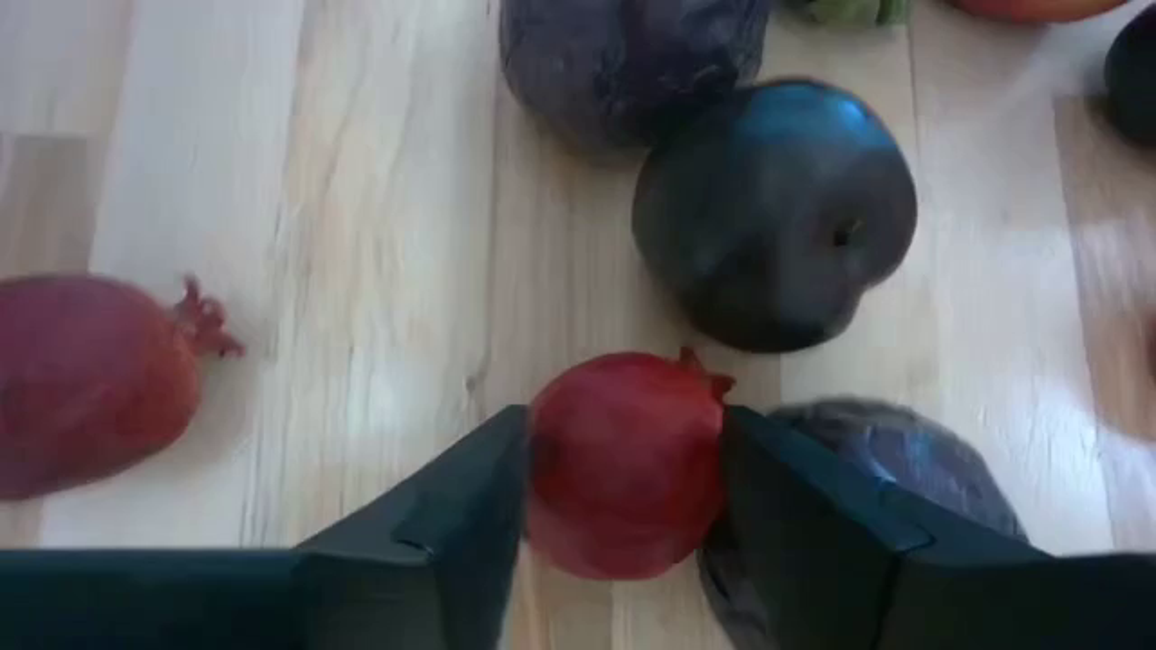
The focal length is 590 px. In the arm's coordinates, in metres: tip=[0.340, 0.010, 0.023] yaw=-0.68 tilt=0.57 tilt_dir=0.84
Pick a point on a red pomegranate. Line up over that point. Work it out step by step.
Red pomegranate: at (620, 463)
Spot straight below the gripper: (635, 432)
Gap right in the image ≈ -0.003 m
Gap up in the image ≈ -0.006 m
Image right, in the arm's axes = (cos(yaw), sin(yaw)) = (cos(-0.68), sin(-0.68)) = (0.778, -0.629)
Image up, in the arm's axes = (-sin(yaw), cos(yaw)) = (0.629, 0.778)
Move = gap right × image right + gap up × image up = -0.003 × (0.778, -0.629) + (-0.006) × (0.629, 0.778) = (-0.006, -0.003) m
Target = tip + move = (0.340, 0.010) + (-0.006, -0.003) = (0.334, 0.007) m
Distance to move = √((-0.006)² + (-0.003)²) = 0.007 m
Lined up before moving (within 0.02 m)? 0.007 < 0.02, so yes
